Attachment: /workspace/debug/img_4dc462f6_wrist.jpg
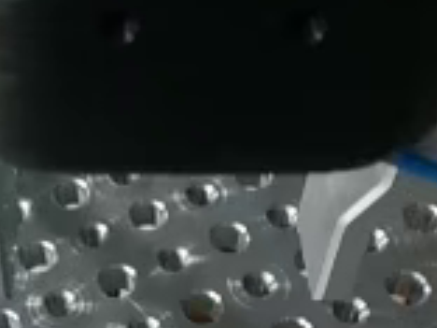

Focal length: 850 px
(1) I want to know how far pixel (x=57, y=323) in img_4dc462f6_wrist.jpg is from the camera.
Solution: 0.182 meters
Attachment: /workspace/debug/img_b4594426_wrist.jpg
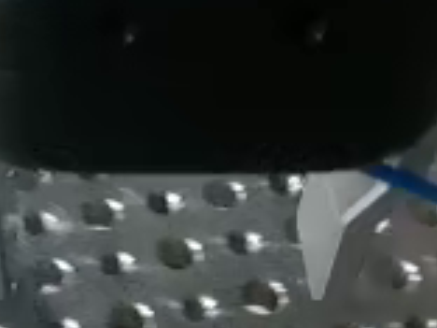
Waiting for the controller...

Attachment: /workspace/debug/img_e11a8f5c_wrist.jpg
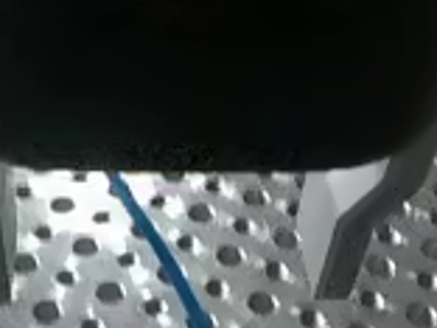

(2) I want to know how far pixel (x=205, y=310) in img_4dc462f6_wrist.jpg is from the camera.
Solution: 0.189 meters
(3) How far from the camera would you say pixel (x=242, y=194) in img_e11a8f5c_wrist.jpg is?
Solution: 0.283 meters
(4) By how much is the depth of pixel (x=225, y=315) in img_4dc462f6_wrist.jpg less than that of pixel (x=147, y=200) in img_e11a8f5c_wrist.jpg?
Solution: 0.091 meters
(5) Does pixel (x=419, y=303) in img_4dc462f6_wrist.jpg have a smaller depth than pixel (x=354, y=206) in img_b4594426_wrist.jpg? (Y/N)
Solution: N
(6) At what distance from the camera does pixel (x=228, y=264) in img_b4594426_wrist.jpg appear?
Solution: 0.180 meters
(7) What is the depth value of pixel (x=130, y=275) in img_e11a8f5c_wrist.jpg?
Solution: 0.252 meters
